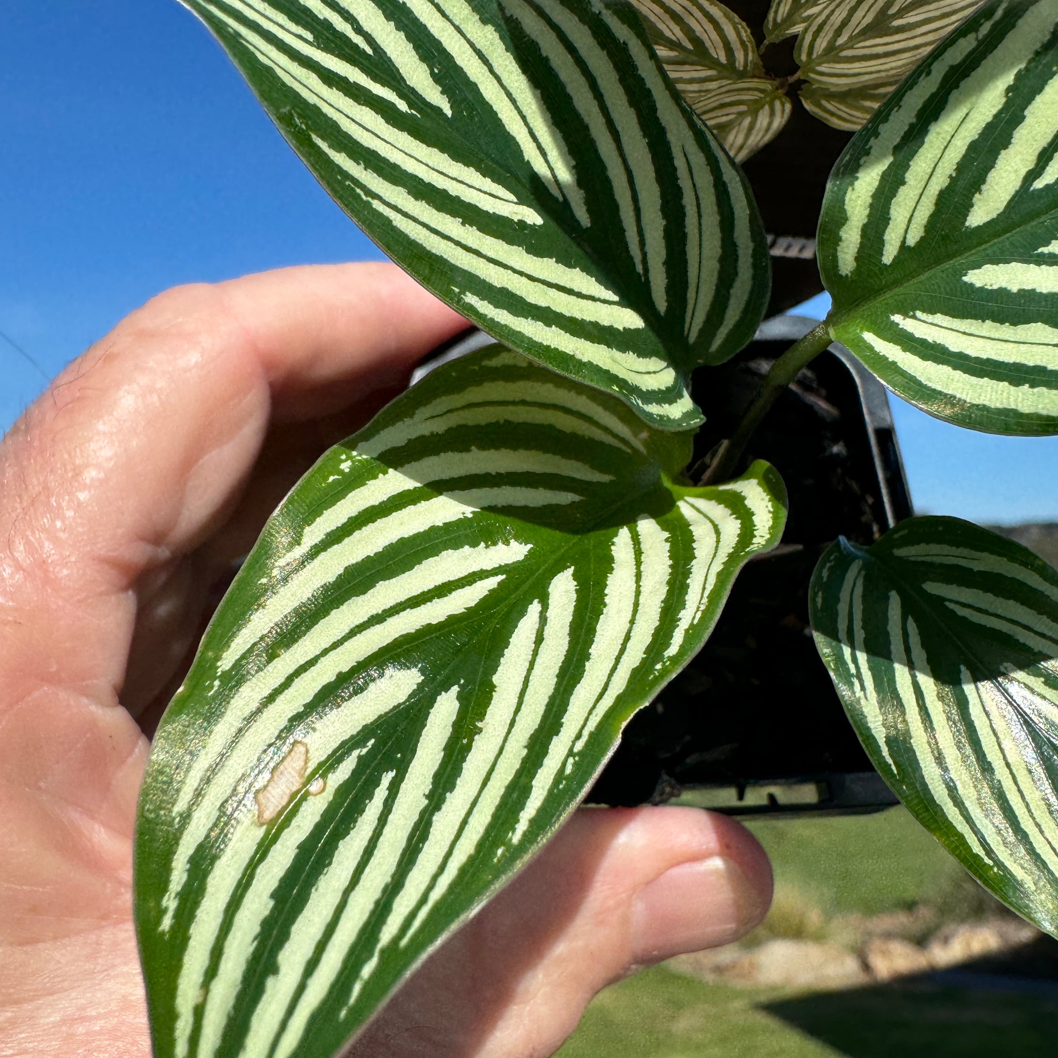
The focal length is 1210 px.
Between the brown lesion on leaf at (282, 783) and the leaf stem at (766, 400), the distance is 8.2 cm.
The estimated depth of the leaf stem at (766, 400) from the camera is 16.7 cm.
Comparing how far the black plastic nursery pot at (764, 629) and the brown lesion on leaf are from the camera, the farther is the black plastic nursery pot.
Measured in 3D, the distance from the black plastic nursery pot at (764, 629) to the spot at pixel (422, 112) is 10.9 cm.
